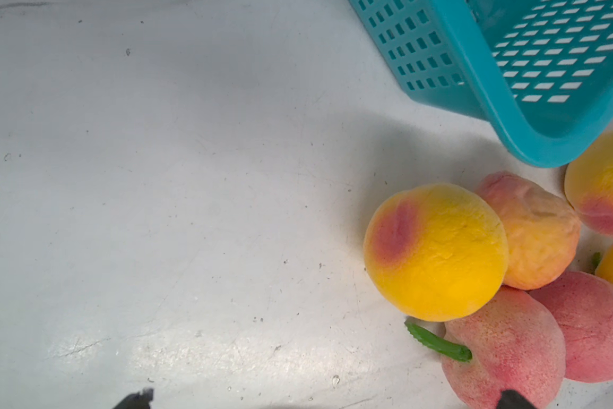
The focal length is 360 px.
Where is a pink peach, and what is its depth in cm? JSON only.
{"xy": [511, 336], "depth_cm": 21.7}
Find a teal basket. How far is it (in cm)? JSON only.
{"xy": [532, 44], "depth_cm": 22.6}
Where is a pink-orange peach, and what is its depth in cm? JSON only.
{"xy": [539, 219], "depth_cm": 21.8}
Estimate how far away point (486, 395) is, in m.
0.224
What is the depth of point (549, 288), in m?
0.279
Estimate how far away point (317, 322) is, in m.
0.240
